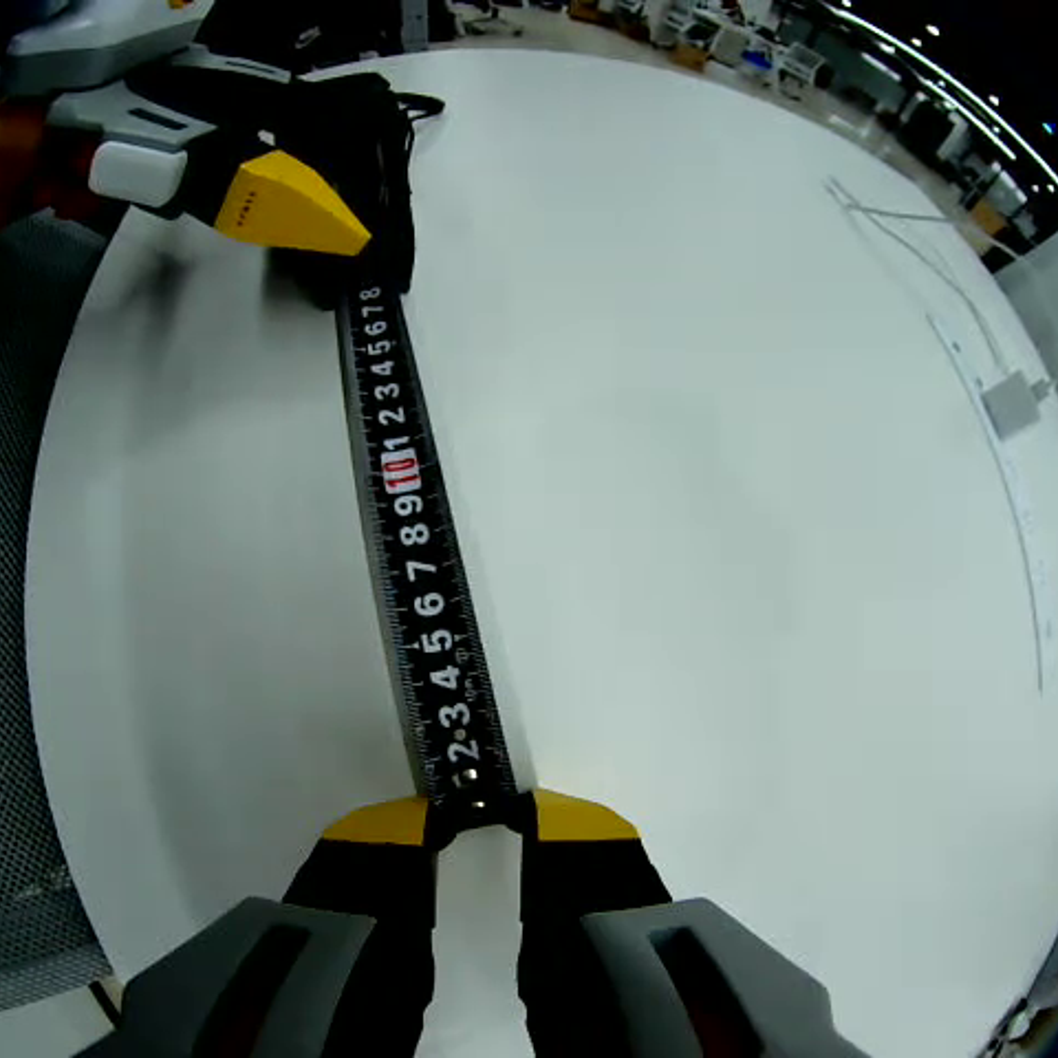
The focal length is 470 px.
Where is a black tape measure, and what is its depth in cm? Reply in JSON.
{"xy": [457, 748], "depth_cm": 11.1}
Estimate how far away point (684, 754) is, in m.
0.129
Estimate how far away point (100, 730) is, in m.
0.122
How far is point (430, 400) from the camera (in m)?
0.150
